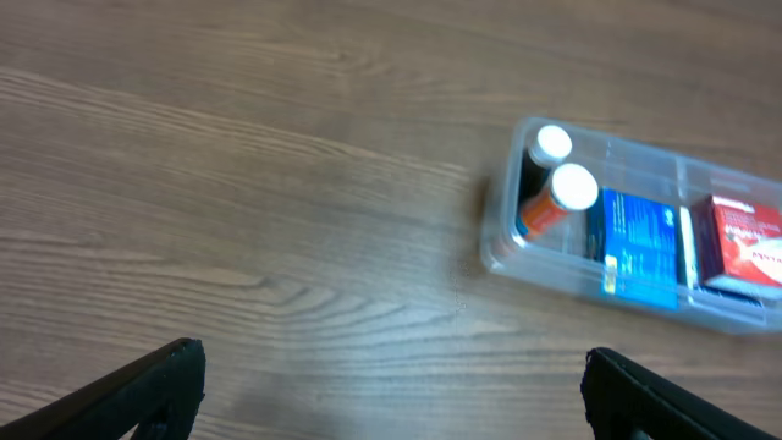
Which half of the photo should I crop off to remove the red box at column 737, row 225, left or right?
Right

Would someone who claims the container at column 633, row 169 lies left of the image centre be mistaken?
Yes

